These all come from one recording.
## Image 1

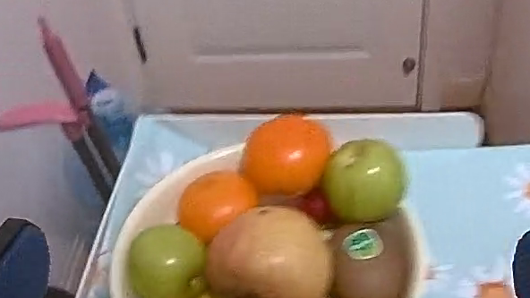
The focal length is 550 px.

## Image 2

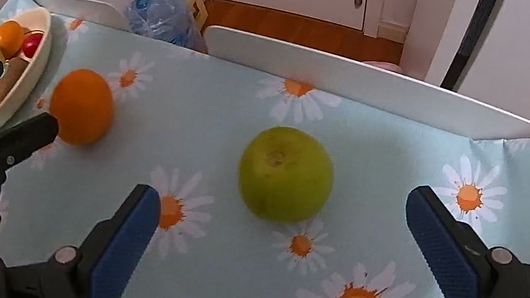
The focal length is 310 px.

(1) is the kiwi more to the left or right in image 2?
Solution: left
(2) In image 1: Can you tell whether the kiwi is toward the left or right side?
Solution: right
